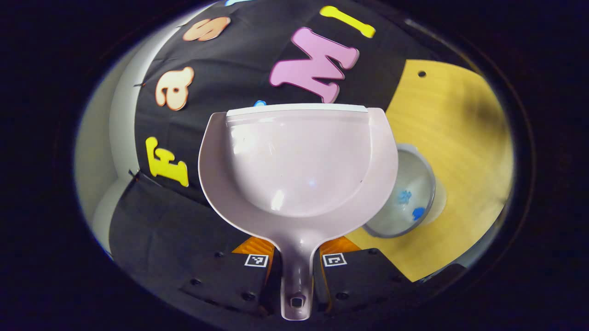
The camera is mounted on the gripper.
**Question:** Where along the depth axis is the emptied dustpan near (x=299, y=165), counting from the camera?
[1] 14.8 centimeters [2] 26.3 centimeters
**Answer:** [1] 14.8 centimeters

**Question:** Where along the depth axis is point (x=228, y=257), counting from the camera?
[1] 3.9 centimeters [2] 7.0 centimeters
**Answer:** [2] 7.0 centimeters

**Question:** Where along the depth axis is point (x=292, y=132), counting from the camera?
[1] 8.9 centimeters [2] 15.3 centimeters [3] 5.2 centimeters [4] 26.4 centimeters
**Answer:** [2] 15.3 centimeters

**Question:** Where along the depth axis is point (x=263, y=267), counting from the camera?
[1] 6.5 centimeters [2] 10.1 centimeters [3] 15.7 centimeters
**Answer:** [1] 6.5 centimeters

